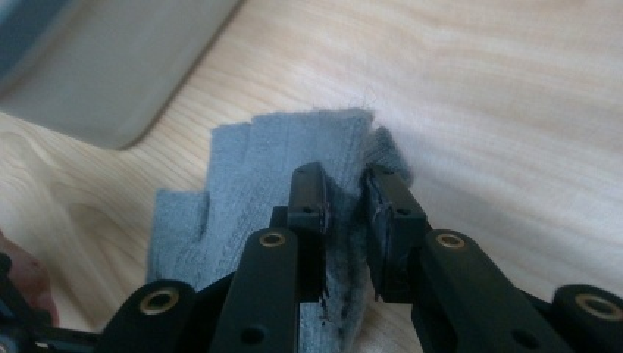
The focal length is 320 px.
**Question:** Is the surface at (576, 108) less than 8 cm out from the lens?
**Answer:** no

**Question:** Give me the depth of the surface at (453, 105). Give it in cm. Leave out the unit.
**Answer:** 14.3

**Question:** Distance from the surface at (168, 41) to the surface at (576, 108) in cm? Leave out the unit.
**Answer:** 20.4

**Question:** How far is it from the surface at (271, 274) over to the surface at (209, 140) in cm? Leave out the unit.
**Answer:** 13.9

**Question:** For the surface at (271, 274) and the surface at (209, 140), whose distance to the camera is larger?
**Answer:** surface at (209, 140)

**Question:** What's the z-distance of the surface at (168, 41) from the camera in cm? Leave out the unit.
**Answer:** 18.5

